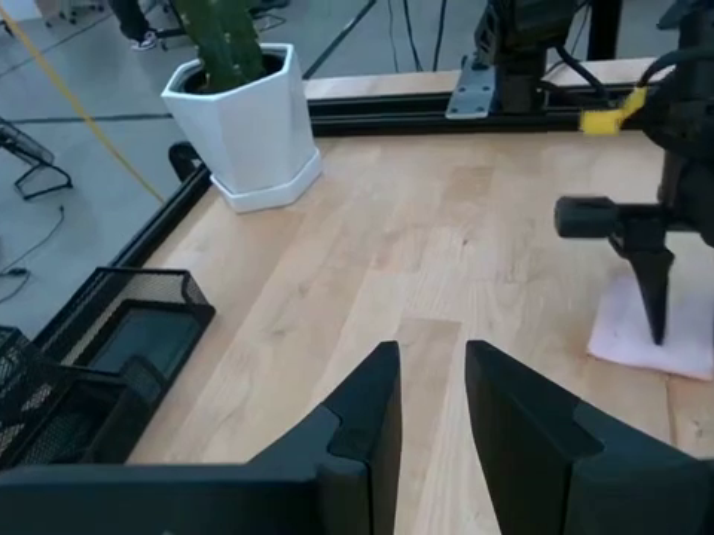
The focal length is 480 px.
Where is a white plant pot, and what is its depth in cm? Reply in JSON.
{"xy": [247, 124], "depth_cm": 46.7}
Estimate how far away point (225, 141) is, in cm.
47.7
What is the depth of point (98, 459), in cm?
32.3
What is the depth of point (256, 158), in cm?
49.6
